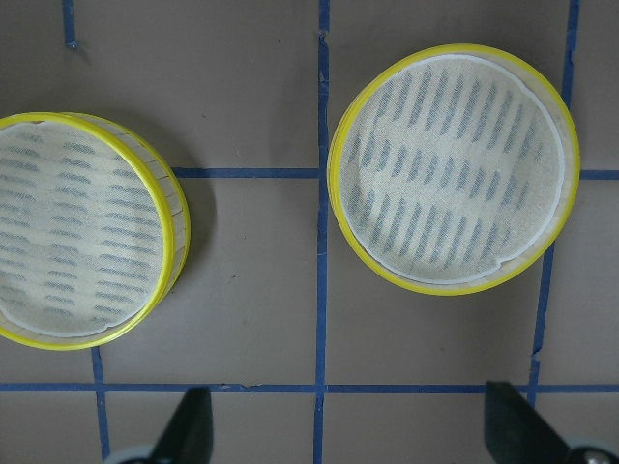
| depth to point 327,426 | 50.8 centimetres |
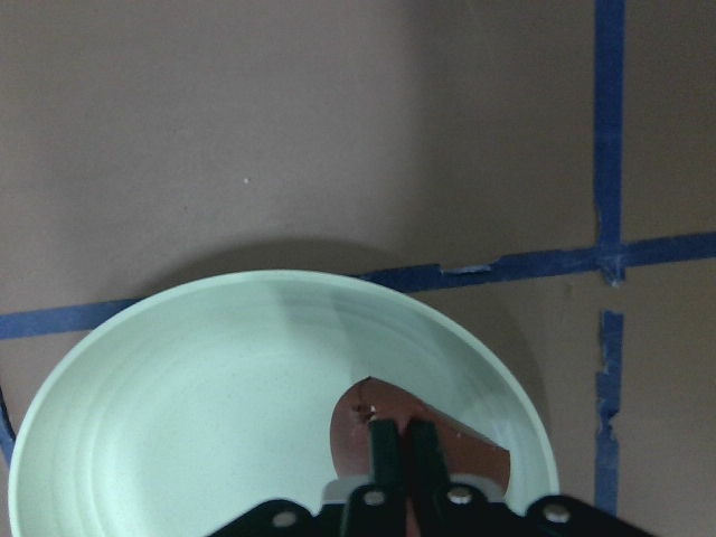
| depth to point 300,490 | 21.0 centimetres |
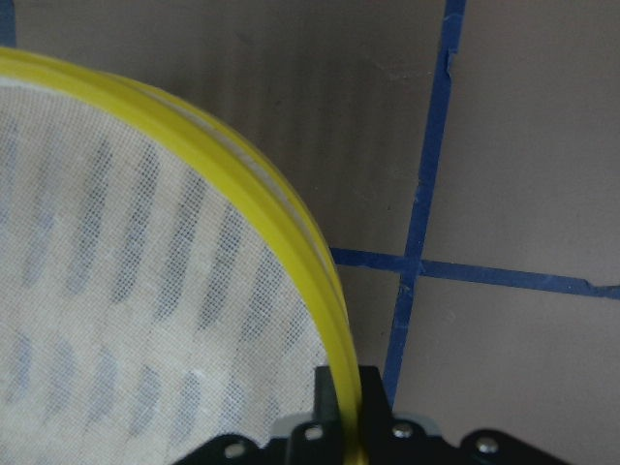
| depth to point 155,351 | 16.4 centimetres |
